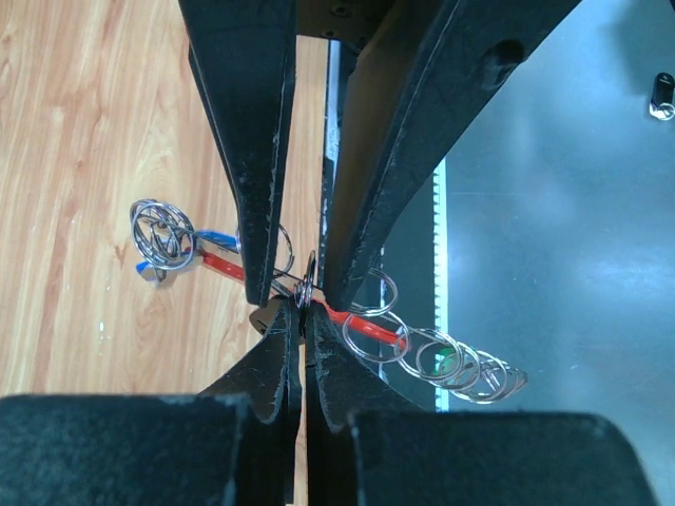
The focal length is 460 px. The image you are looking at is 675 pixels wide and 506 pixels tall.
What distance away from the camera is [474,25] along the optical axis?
77 millimetres

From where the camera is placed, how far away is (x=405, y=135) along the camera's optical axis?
92 millimetres

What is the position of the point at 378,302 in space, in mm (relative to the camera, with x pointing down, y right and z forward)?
(49, 40, 460)

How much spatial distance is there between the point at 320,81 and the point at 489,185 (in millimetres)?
220

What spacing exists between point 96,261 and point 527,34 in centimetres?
46.4

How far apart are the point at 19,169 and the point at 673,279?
0.700 meters

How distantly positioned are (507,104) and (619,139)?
0.426 feet

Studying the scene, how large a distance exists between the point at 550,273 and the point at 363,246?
0.429 metres

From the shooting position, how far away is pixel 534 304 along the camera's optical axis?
18.73 inches

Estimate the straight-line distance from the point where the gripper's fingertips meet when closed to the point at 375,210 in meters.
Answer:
0.055

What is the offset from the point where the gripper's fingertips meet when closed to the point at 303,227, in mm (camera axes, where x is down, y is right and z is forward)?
(-46, -25, 328)

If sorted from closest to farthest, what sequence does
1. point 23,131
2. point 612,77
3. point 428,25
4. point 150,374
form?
1. point 428,25
2. point 150,374
3. point 23,131
4. point 612,77

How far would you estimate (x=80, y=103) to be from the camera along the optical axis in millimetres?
485

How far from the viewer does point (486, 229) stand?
0.490 m

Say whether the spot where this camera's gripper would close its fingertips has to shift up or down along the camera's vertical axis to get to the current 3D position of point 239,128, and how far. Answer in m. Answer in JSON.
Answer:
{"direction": "up", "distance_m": 0.043}

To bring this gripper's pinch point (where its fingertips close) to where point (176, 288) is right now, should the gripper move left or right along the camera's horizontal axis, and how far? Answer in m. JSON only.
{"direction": "left", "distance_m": 0.151}

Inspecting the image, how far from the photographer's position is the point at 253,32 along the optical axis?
0.075m

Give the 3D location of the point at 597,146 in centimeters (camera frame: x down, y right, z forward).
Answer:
(-11.9, 28.8, 52.4)

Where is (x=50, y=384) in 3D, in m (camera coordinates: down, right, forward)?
(0.127, -0.277, 0.417)

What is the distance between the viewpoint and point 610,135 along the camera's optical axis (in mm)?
529

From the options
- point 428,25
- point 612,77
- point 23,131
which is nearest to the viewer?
point 428,25

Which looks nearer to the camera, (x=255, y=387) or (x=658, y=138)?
(x=255, y=387)

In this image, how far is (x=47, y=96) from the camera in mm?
483

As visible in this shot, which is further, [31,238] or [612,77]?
[612,77]

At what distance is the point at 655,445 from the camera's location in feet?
1.492

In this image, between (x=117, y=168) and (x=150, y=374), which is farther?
(x=117, y=168)

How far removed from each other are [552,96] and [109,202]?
0.504m
